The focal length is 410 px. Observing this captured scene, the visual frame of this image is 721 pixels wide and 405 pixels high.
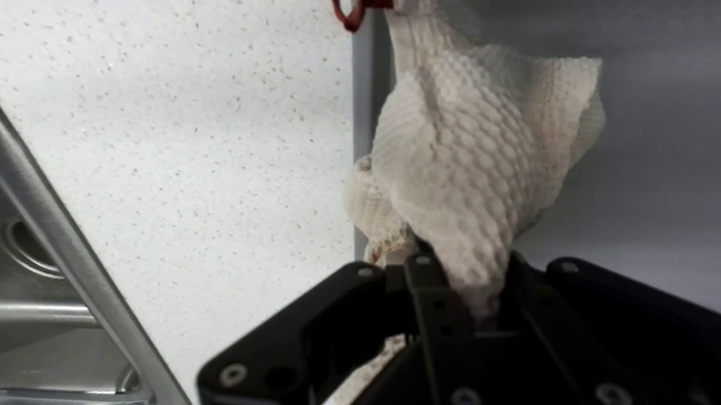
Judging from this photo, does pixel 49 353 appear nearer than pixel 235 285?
No

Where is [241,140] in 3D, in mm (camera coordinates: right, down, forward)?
(-82, -39, 277)

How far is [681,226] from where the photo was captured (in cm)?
28.5

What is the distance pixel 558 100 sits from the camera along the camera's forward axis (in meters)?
0.141

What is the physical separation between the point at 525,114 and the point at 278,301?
0.301m

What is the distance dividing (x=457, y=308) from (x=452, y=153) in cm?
5.0

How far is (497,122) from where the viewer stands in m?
0.129

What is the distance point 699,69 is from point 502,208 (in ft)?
0.616

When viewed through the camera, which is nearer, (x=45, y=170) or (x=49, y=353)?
(x=45, y=170)

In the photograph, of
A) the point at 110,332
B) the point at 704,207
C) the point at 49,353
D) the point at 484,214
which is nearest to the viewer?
the point at 484,214

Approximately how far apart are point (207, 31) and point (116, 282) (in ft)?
0.865

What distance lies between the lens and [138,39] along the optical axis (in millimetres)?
242

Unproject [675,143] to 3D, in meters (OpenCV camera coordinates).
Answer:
(0.188, -0.033, 0.249)

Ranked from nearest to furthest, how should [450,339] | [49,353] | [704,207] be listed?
[450,339] < [704,207] < [49,353]

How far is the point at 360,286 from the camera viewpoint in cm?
11.5

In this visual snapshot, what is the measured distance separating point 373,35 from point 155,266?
0.280 m

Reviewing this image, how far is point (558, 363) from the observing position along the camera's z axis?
79 mm

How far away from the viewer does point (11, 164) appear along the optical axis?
1.002ft

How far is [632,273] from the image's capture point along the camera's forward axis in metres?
0.314

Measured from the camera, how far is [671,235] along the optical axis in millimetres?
290

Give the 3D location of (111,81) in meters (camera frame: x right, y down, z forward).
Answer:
(-0.160, -0.074, 0.260)

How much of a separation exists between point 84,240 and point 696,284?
0.494 meters

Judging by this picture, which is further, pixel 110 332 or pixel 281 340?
pixel 110 332
